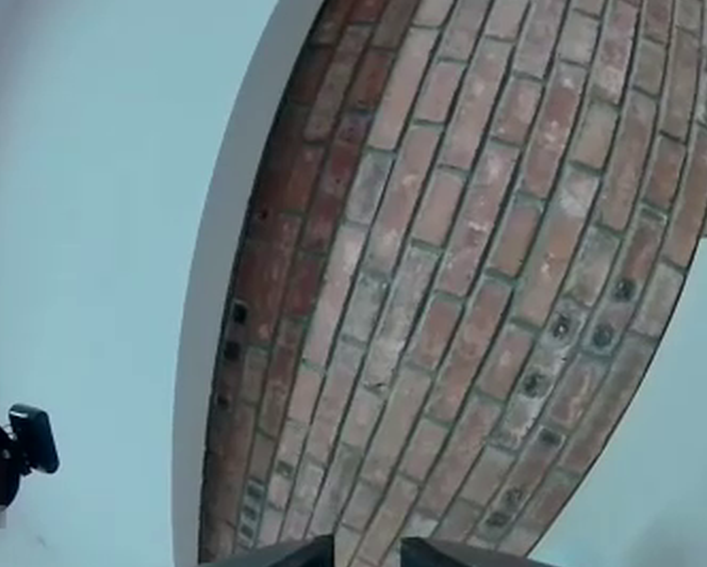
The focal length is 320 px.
[request] Is it point (518, 371) or point (116, 143) that's farther from the camera?
1: point (116, 143)
2: point (518, 371)
[reply] 1
[request] Taking depth into account, what's the distance between point (416, 320) and point (448, 472)?
1: 0.157 meters
2: 0.678 meters
3: 0.256 meters
4: 0.416 meters
[reply] 3
[request] How far off is point (126, 182) from whoever took this picture?
1: 0.493 meters
2: 1.560 meters
3: 0.877 meters
[reply] 1
[request] Quick one: depth of point (416, 320)?
1: 1.457 meters
2: 0.836 meters
3: 0.275 meters
4: 0.479 meters
[reply] 4
[request] Guess how far point (448, 472) is from the lens.
1: 0.450 meters
2: 0.100 meters
3: 0.212 meters
4: 0.954 meters
[reply] 1
[request] How far is point (441, 177) from where the picture was taken?
1: 0.890 meters
2: 0.475 meters
[reply] 2
